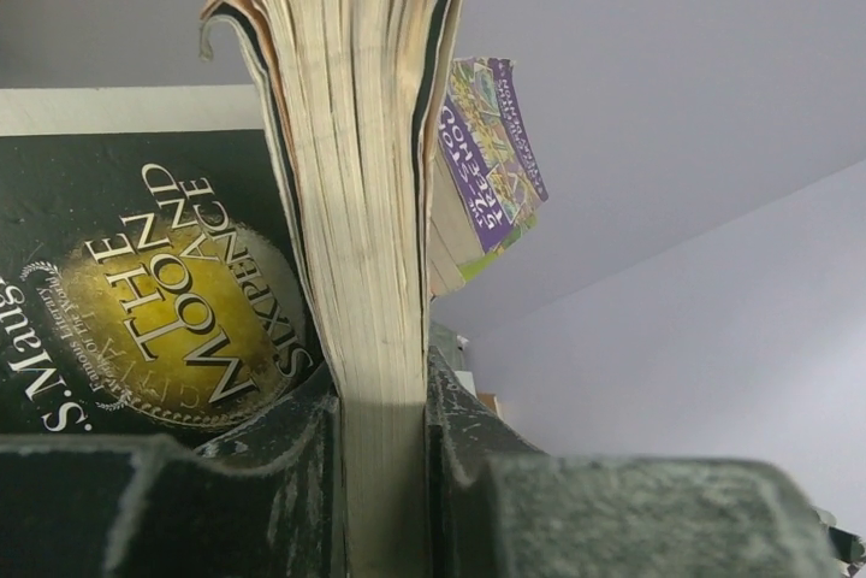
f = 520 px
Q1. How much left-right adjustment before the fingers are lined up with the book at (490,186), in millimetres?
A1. right by 56 mm

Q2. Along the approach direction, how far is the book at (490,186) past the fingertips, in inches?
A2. 8.1 in

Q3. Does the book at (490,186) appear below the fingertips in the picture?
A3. no

